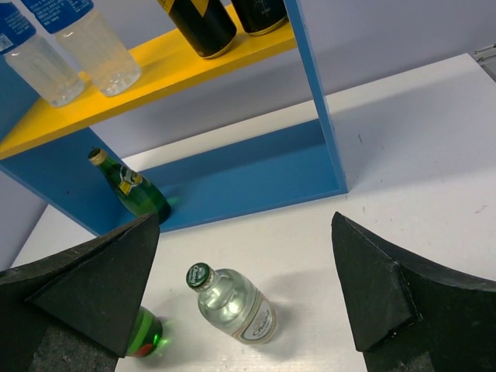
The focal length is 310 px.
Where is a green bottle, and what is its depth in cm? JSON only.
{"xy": [136, 193], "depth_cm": 54.9}
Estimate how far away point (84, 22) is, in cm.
35.3
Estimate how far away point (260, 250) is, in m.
0.496
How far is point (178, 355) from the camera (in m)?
0.437
